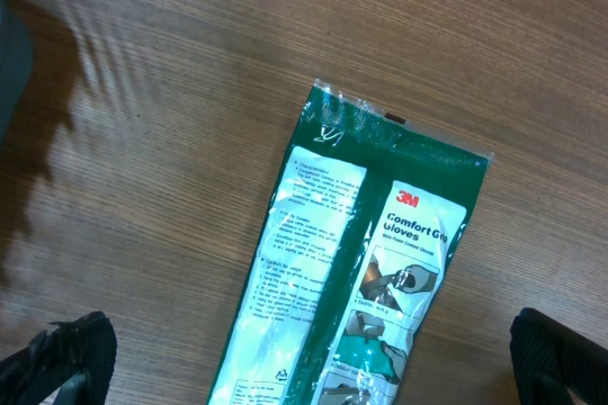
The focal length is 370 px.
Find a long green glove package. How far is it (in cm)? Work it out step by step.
Location: (374, 196)
Edge pixels: (259, 240), (428, 308)
Size in the image = sqrt((428 - 259)^2 + (308 - 240)^2) = 182 px
Physical size ≈ 12.7 cm
Depth = focal length * physical size / size in the image = 370 * 12.7 / 182 = 25.8 cm
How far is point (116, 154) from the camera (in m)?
0.241
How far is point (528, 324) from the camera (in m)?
0.086
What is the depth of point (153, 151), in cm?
24.4
